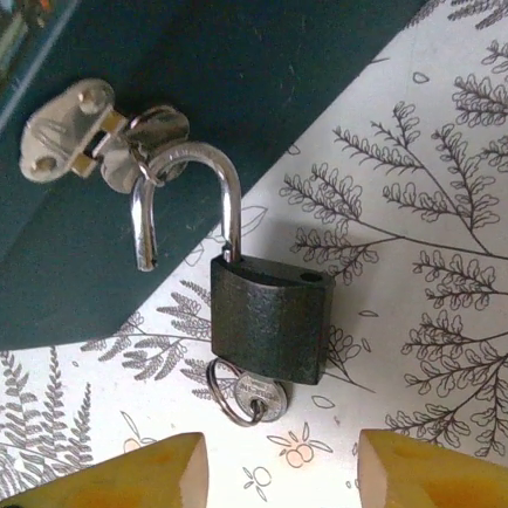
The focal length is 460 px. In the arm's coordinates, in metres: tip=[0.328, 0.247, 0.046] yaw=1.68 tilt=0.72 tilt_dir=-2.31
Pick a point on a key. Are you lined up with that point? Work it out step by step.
Key: at (251, 404)
Where the gripper would land if lowered straight down: (343, 421)
Gap right in the image ≈ -0.028 m
Gap up in the image ≈ 0.003 m
Image right, in the arm's axes = (cos(yaw), sin(yaw)) = (cos(1.68), sin(1.68)) = (-0.109, 0.994)
Image up, in the arm's axes = (-sin(yaw), cos(yaw)) = (-0.994, -0.109)
Move = gap right × image right + gap up × image up = -0.028 × (-0.109, 0.994) + 0.003 × (-0.994, -0.109) = (0.000, -0.028) m
New position = tip + move = (0.328, 0.247) + (0.000, -0.028) = (0.328, 0.219) m
Length of the move = √(0.000² + (-0.028)²) = 0.028 m
Lined up (within 0.02 m)? 0.028 ≥ 0.02, so no
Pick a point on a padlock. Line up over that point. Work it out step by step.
Padlock: at (272, 318)
Where the gripper would land if lowered straight down: (343, 421)
Gap right in the image ≈ -0.009 m
Gap up in the image ≈ 0.028 m
Image right, in the arm's axes = (cos(yaw), sin(yaw)) = (cos(1.68), sin(1.68)) = (-0.109, 0.994)
Image up, in the arm's axes = (-sin(yaw), cos(yaw)) = (-0.994, -0.109)
Move = gap right × image right + gap up × image up = -0.009 × (-0.109, 0.994) + 0.028 × (-0.994, -0.109) = (-0.027, -0.012) m
New position = tip + move = (0.328, 0.247) + (-0.027, -0.012) = (0.301, 0.235) m
Length of the move = √((-0.027)² + (-0.012)²) = 0.030 m
Lined up already (within 0.02 m)? 0.030 ≥ 0.02, so no
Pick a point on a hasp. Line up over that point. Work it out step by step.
Hasp: at (75, 129)
Where the gripper would land if lowered straight down: (343, 421)
Gap right in the image ≈ -0.020 m
Gap up in the image ≈ 0.060 m
Image right, in the arm's axes = (cos(yaw), sin(yaw)) = (cos(1.68), sin(1.68)) = (-0.109, 0.994)
Image up, in the arm's axes = (-sin(yaw), cos(yaw)) = (-0.994, -0.109)
Move = gap right × image right + gap up × image up = -0.020 × (-0.109, 0.994) + 0.060 × (-0.994, -0.109) = (-0.057, -0.026) m
New position = tip + move = (0.328, 0.247) + (-0.057, -0.026) = (0.271, 0.221) m
Length of the move = √((-0.057)² + (-0.026)²) = 0.063 m
Lined up already (within 0.02 m)? 0.063 ≥ 0.02, so no
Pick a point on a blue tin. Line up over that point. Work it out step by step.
Blue tin: at (251, 70)
Where the gripper would land if lowered straight down: (343, 421)
Gap right in the image ≈ -0.004 m
Gap up in the image ≈ 0.081 m
Image right, in the arm's axes = (cos(yaw), sin(yaw)) = (cos(1.68), sin(1.68)) = (-0.109, 0.994)
Image up, in the arm's axes = (-sin(yaw), cos(yaw)) = (-0.994, -0.109)
Move = gap right × image right + gap up × image up = -0.004 × (-0.109, 0.994) + 0.081 × (-0.994, -0.109) = (-0.080, -0.013) m
New position = tip + move = (0.328, 0.247) + (-0.080, -0.013) = (0.248, 0.234) m
Length of the move = √((-0.080)² + (-0.013)²) = 0.081 m
Lined up already (within 0.02 m)? 0.081 ≥ 0.02, so no
